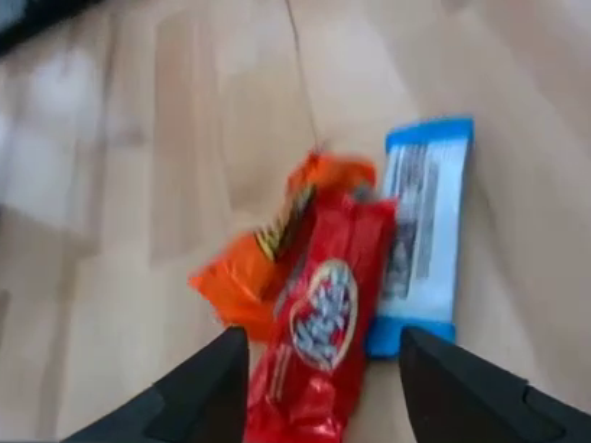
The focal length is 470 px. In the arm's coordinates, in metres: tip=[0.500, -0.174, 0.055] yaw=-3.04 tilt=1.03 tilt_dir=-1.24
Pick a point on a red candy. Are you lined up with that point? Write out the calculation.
Red candy: at (305, 380)
Where the gripper would land if it went straight down: (369, 408)
Gap right in the image ≈ -0.016 m
Gap up in the image ≈ 0.006 m
Image right, in the arm's axes = (cos(yaw), sin(yaw)) = (cos(-3.04), sin(-3.04)) = (-0.995, -0.101)
Image up, in the arm's axes = (-sin(yaw), cos(yaw)) = (0.101, -0.995)
Move = gap right * image right + gap up * image up = -0.016 * (-0.995, -0.101) + 0.006 * (0.101, -0.995) = (0.017, -0.004) m
Target = tip + move = (0.500, -0.174) + (0.017, -0.004) = (0.517, -0.178) m
Distance to move = sqrt(0.017^2 + (-0.004)^2) = 0.017 m
Lined up (within 0.02 m)? 0.017 < 0.02, so yes
